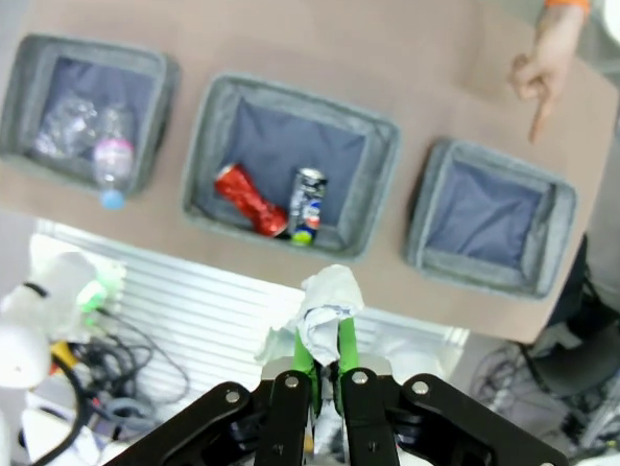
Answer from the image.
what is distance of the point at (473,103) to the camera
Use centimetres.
It's 59 cm away.
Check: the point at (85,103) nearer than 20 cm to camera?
No.
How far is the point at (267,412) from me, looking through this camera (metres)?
The depth is 0.10 m.
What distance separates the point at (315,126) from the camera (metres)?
Roughly 0.58 m.
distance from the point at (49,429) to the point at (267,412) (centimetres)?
approx 105 cm
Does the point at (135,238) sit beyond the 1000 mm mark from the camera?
No.
